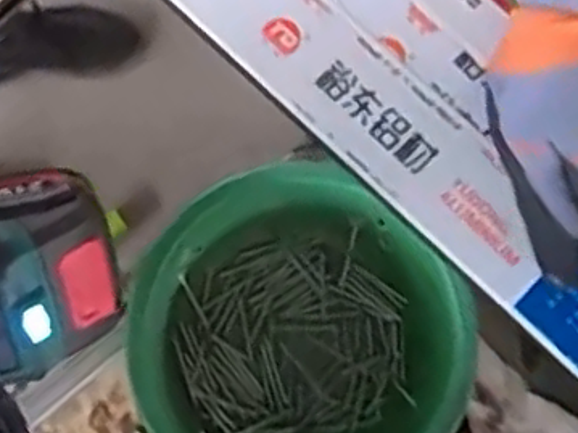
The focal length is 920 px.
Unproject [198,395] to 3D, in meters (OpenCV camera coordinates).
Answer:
(-0.064, 0.127, 0.645)

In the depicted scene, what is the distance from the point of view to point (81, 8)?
1.28 meters

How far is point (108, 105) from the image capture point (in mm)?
1265

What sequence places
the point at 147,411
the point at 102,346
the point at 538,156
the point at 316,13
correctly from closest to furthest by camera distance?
the point at 538,156 < the point at 316,13 < the point at 147,411 < the point at 102,346

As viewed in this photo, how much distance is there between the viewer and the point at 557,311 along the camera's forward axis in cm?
37.9

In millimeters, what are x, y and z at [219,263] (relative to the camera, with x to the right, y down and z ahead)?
(-50, 34, 658)

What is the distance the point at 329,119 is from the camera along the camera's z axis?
0.39m

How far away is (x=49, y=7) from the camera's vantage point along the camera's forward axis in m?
1.27

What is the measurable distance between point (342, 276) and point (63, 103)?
2.337 ft

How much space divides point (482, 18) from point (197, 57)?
2.964 ft

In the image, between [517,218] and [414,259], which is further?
[414,259]

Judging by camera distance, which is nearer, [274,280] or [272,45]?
[272,45]

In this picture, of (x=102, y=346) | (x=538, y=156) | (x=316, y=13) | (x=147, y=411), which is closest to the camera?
(x=538, y=156)

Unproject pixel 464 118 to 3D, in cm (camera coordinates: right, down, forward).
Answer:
(7.4, -4.1, 39.5)

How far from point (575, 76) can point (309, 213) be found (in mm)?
318

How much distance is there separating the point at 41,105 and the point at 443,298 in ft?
2.62

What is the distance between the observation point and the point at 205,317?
0.65 metres

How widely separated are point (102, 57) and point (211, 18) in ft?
2.96

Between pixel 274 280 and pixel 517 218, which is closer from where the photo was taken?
pixel 517 218

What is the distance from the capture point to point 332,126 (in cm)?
39.0

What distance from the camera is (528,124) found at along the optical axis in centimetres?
36.7

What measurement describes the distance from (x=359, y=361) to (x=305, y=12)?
32.3 cm

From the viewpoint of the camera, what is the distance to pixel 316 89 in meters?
0.39
